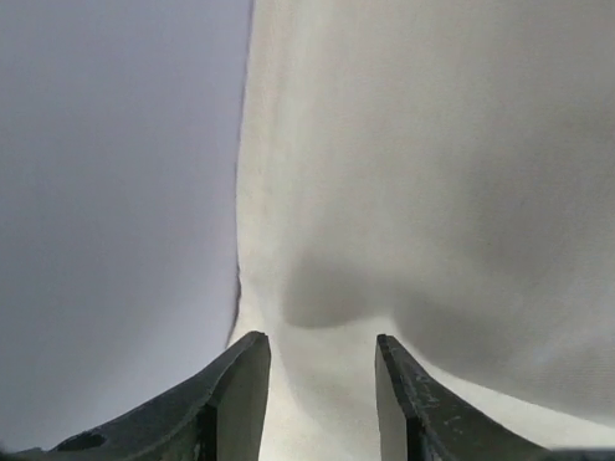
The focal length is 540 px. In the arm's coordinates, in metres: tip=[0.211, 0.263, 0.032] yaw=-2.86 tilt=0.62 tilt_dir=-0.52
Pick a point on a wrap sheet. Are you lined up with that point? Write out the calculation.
Wrap sheet: pixel (554, 169)
Going straight down, the gripper lands at: (352, 310)
Gap right in the image ≈ 0.050 m
Gap up in the image ≈ 0.052 m
Image right, in the arm's axes = (cos(yaw), sin(yaw)) = (cos(-2.86), sin(-2.86)) = (-0.961, -0.278)
Image up, in the arm's axes = (-sin(yaw), cos(yaw)) = (0.278, -0.961)
Move = gap right * image right + gap up * image up = 0.050 * (-0.961, -0.278) + 0.052 * (0.278, -0.961) = (-0.034, -0.064) m
Target = tip + move = (0.211, 0.263) + (-0.034, -0.064) = (0.177, 0.199) m
Length of the move = sqrt((-0.034)^2 + (-0.064)^2) = 0.072 m
Lined up (within 0.02 m)? 0.072 >= 0.02, so no
